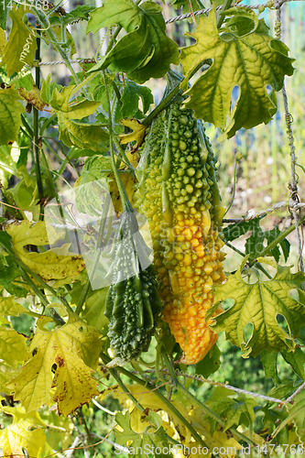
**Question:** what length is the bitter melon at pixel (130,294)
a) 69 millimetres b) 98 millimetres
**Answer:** b)

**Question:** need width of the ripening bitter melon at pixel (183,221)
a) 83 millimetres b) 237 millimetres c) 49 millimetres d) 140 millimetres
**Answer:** c)

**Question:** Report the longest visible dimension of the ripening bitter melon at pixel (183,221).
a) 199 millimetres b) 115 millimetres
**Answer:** a)

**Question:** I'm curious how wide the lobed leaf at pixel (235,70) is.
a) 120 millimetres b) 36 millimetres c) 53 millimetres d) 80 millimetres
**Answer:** d)

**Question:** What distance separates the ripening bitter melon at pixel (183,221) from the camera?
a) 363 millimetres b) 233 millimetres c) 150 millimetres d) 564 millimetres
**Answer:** a)

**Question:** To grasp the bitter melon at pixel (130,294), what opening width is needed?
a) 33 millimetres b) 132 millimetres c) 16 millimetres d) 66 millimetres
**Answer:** a)

